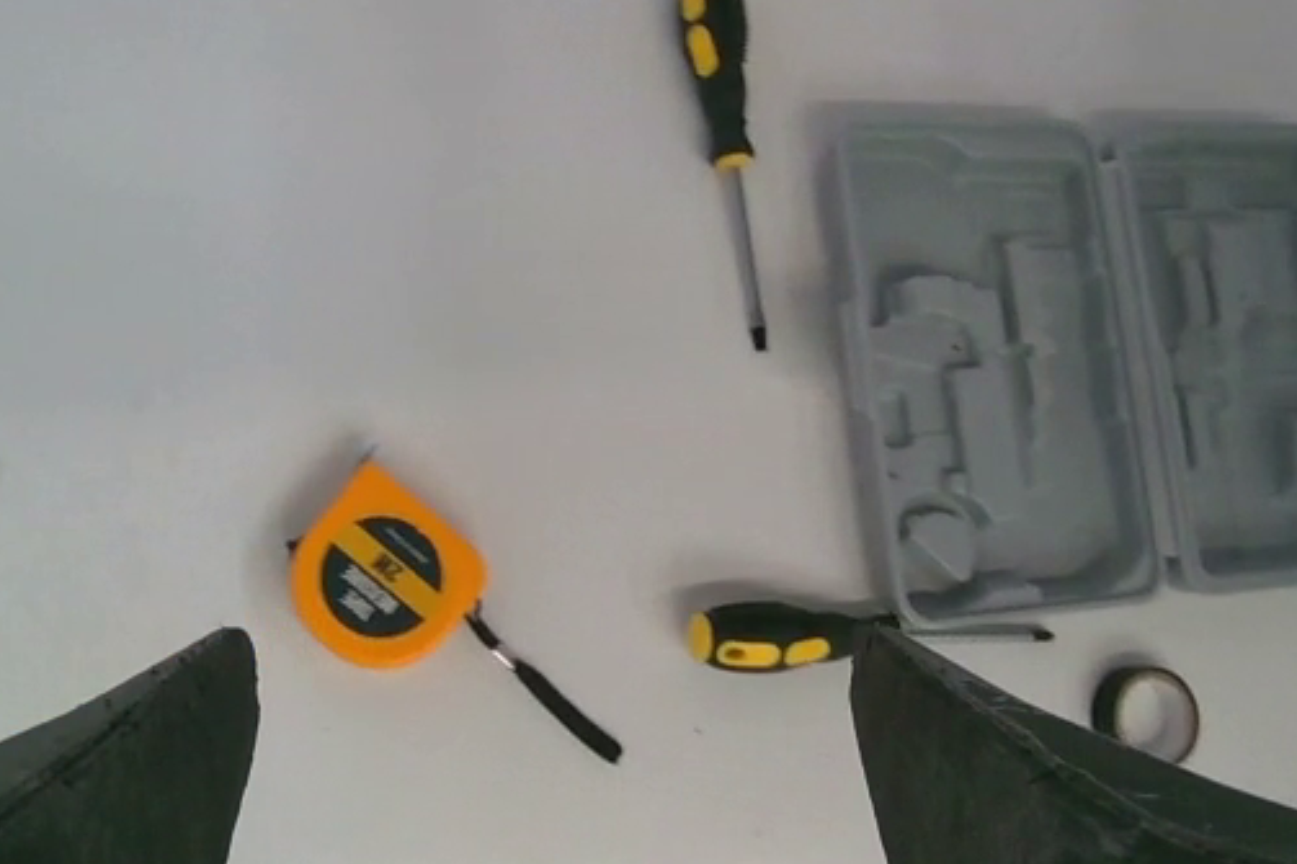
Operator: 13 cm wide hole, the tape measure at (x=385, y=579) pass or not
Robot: Yep
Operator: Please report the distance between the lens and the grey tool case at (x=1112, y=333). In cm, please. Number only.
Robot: 41
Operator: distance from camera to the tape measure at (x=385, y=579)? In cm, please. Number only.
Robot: 33
